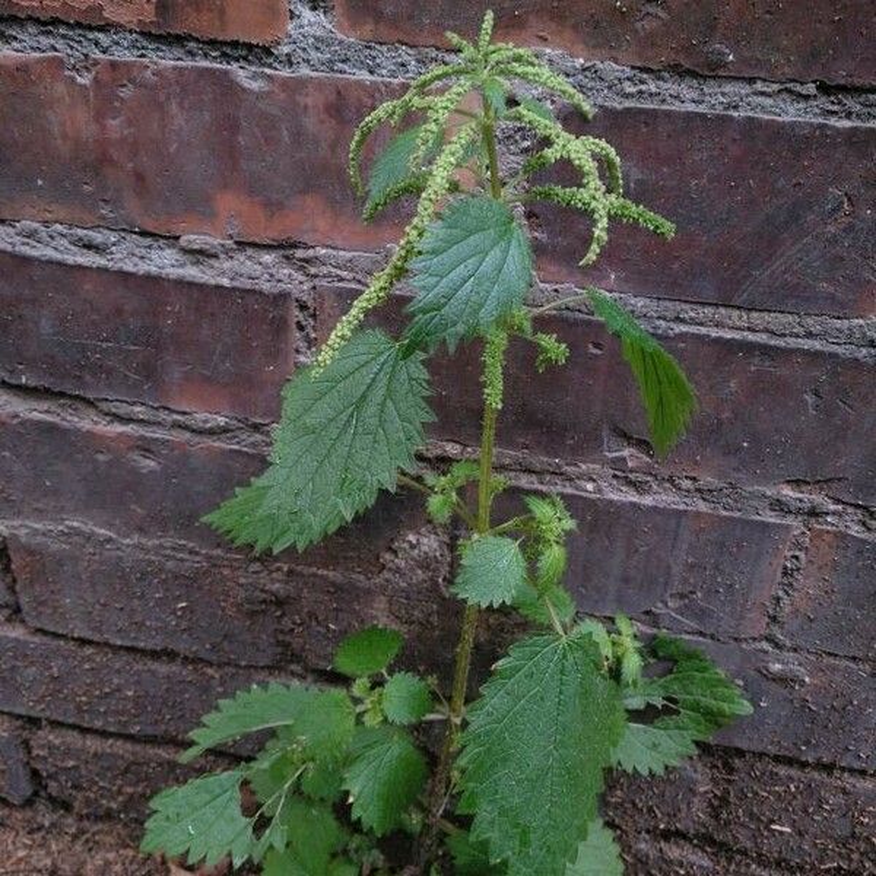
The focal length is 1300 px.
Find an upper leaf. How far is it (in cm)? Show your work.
Pixel: (335, 447)
Opposite edges: (250, 543), (416, 354)
Span in the image = sqrt((416 - 250)**2 + (543 - 354)**2) = 252 px
Real span ~ 10.7 cm
Distance = focal length * real span / span in the image = 1300 * 10.7 / 252 = 55.2 cm
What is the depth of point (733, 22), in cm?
58.0
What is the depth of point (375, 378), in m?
0.555
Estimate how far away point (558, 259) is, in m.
0.636
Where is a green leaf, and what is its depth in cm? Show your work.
Pixel: (540, 751)
Opposite edges: (514, 873), (564, 637)
Span in the image = sqrt((564 - 514)**2 + (873 - 637)**2) = 241 px
Real span ~ 10.6 cm
Distance = focal length * real span / span in the image = 1300 * 10.6 / 241 = 57.2 cm
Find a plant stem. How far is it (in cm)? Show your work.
Pixel: (483, 527)
Opposite edges: (425, 866), (489, 113)
Span in the image = sqrt((489 - 425)**2 + (866 - 113)**2) = 756 px
Real span ~ 38.1 cm
Distance = focal length * real span / span in the image = 1300 * 38.1 / 756 = 65.5 cm
